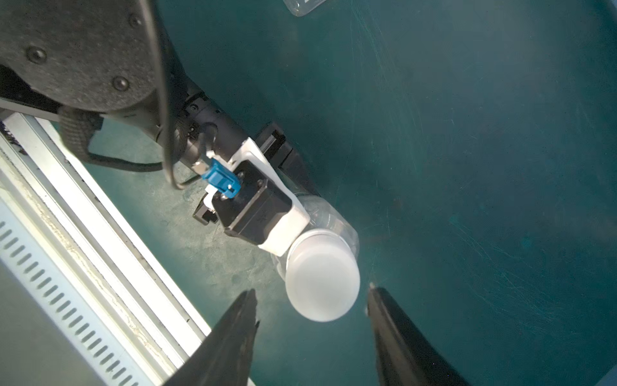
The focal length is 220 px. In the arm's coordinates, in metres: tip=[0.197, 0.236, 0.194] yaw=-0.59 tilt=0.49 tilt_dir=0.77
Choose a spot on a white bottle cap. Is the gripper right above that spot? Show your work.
White bottle cap: at (322, 277)
Spot straight below the gripper: (305, 282)
Offset right in the image ≈ 0.009 m
Offset up in the image ≈ 0.003 m
Image right, in the arm's axes = (cos(yaw), sin(yaw)) = (cos(-0.59), sin(-0.59)) = (0.831, -0.556)
Image up, in the arm's axes = (-sin(yaw), cos(yaw)) = (0.556, 0.831)
Move = offset right × image right + offset up × image up = 0.009 × (0.831, -0.556) + 0.003 × (0.556, 0.831) = (0.009, -0.003) m
Target = tip + move = (0.197, 0.236) + (0.009, -0.003) = (0.206, 0.233) m
Length of the move = √(0.009² + (-0.003)²) = 0.009 m
Lined up (within 0.02 m)? 0.009 < 0.02, so yes
